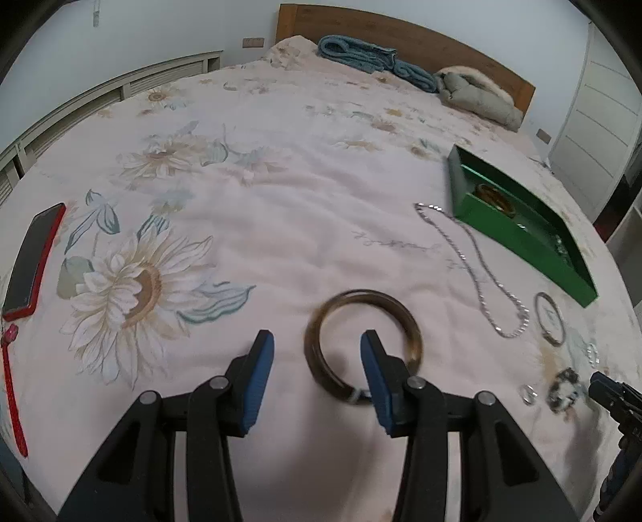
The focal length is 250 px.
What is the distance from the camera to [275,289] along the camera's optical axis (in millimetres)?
162

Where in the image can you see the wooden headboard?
(401, 40)

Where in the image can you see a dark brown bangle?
(318, 319)

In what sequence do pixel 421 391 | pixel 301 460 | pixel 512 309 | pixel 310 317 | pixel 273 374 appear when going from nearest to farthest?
1. pixel 421 391
2. pixel 301 460
3. pixel 273 374
4. pixel 310 317
5. pixel 512 309

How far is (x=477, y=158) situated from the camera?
1.147 feet

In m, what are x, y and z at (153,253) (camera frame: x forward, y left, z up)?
(0.166, 0.132, 0.013)

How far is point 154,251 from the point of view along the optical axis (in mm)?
168

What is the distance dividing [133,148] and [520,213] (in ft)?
2.089

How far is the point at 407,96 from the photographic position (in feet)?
2.693

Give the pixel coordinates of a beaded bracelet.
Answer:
[564, 390]

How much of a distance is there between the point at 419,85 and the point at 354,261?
138.7 cm

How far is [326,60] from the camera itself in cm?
94.0

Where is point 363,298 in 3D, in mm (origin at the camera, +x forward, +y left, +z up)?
(165, -30, -19)

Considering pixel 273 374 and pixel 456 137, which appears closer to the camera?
pixel 273 374

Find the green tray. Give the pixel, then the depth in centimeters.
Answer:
[522, 241], 21.8 centimeters

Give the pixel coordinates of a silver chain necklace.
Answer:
[474, 265]

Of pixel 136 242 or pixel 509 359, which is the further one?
pixel 136 242

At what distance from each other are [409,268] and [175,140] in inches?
13.98

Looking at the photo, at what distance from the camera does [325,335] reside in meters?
0.147

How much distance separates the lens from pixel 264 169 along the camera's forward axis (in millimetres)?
250

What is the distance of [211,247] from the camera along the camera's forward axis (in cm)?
17.6

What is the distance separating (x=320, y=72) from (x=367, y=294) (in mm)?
1202

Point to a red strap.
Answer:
(12,395)
